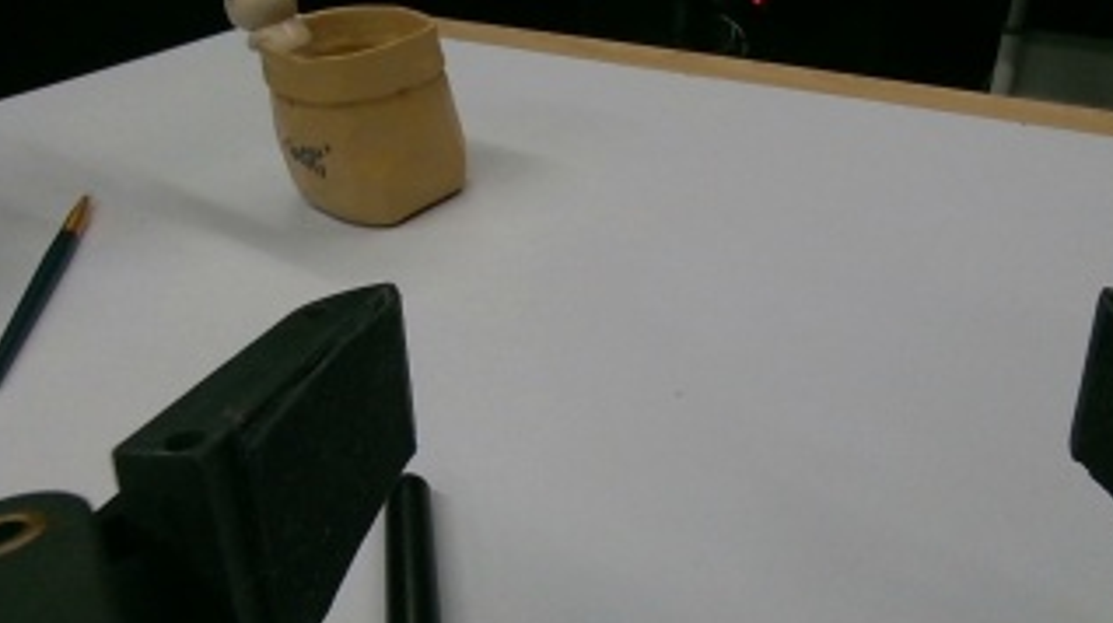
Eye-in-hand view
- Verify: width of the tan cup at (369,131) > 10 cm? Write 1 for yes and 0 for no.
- 0
